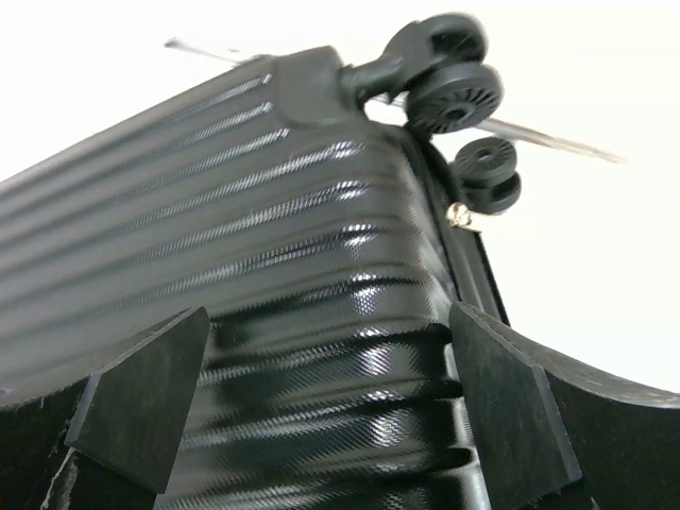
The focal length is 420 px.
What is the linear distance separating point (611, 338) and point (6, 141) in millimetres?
782

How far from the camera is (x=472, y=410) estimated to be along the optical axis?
12.5cm

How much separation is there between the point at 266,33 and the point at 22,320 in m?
0.435

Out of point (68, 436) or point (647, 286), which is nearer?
point (68, 436)

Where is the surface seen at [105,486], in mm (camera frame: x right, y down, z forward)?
(-49, 47, 86)

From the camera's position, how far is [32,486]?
0.220 ft

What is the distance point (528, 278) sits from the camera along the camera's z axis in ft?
1.062

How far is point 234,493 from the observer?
13.6 cm

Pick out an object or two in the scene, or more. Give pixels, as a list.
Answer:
- black caster wheels [457,96]

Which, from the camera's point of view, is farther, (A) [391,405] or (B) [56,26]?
(B) [56,26]

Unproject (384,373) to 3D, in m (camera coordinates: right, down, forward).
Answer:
(0.013, 0.037, 0.134)

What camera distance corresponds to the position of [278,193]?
0.554 ft

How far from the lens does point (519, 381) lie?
9.1cm

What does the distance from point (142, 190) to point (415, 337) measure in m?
0.146

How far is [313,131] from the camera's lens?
0.567ft

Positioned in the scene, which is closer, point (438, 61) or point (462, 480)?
point (462, 480)

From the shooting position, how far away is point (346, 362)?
0.449 ft

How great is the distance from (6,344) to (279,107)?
17.3cm
